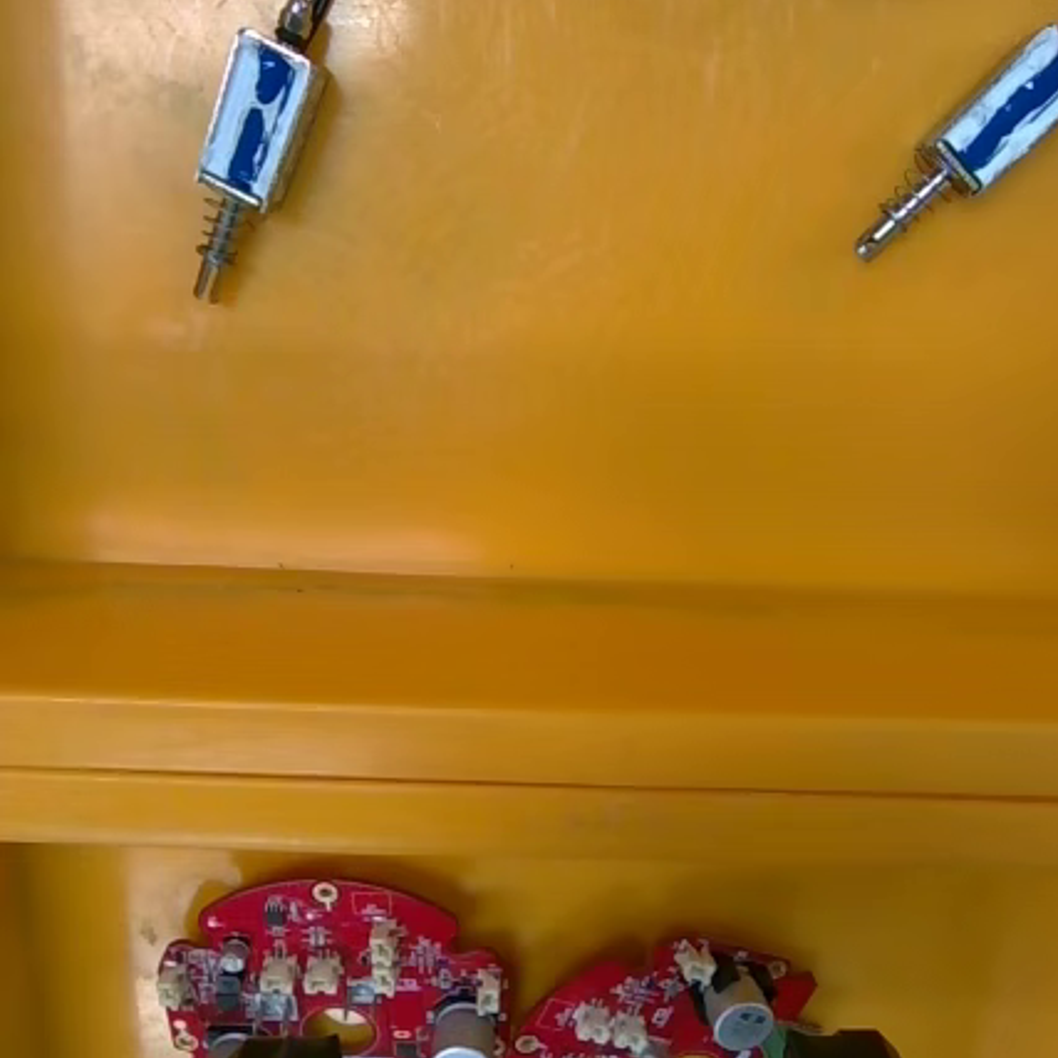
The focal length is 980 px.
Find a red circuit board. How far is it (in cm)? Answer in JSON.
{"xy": [291, 957], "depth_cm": 24.9}
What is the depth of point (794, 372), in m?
0.22
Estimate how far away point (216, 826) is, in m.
0.18
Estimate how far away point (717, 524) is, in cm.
23.1
